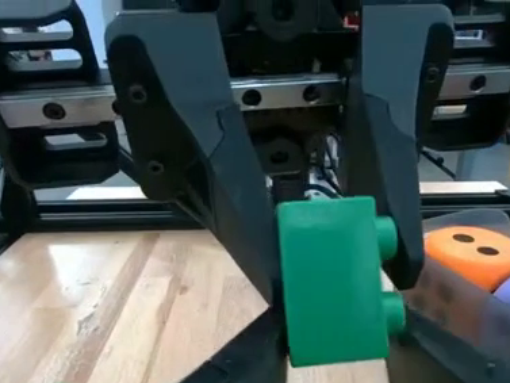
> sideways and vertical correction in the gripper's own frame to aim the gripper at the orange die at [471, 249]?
134 mm right and 70 mm down.
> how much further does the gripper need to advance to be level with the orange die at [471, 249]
232 mm.
